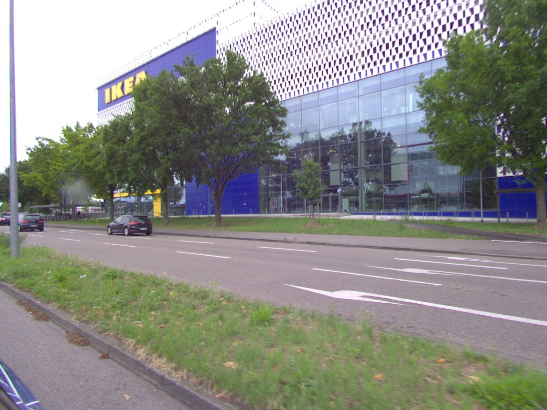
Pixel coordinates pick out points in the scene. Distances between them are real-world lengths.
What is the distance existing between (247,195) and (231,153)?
24.2 meters

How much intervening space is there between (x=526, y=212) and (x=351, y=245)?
77.0 feet

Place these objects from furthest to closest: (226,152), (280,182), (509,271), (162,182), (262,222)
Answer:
(280,182)
(162,182)
(262,222)
(226,152)
(509,271)

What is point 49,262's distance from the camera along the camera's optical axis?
28.3 feet

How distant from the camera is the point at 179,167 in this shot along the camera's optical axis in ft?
117

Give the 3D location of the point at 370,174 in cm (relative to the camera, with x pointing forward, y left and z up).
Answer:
(5202, -1489, 452)

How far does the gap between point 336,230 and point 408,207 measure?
18.0 metres

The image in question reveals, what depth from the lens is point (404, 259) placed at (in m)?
10.4

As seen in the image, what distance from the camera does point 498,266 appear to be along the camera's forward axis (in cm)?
915

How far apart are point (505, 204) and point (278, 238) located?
928 inches

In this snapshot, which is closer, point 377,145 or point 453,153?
point 453,153

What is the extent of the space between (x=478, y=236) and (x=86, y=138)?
49.0m

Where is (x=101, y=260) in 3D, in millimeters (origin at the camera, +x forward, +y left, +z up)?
(10049, 5064, -1587)

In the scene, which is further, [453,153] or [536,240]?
[453,153]

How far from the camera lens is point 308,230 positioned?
74.0 feet

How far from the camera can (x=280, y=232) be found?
74.8 feet

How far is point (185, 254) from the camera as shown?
459 inches

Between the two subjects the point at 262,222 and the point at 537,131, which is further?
the point at 262,222

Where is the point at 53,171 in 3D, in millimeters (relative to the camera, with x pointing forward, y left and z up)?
(45796, 29463, 4312)

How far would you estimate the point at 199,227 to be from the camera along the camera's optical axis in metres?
32.2

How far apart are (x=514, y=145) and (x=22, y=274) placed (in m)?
22.7

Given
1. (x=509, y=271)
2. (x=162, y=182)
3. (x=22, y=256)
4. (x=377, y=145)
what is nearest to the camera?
(x=509, y=271)

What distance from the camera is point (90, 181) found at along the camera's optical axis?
4118cm
